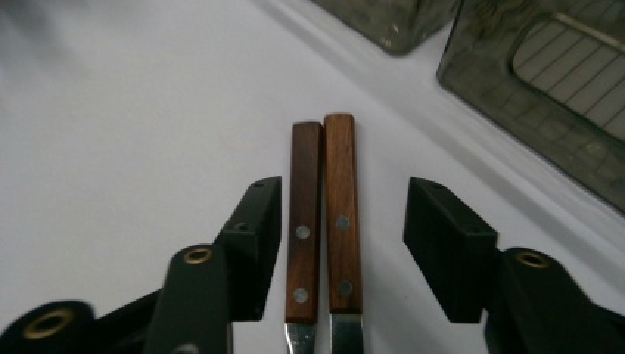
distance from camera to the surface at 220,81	7.9 in
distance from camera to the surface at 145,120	7.6 in
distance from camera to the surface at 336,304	5.0 in
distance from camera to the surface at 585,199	5.6 in
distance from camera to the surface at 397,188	6.1 in
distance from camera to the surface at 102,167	7.1 in
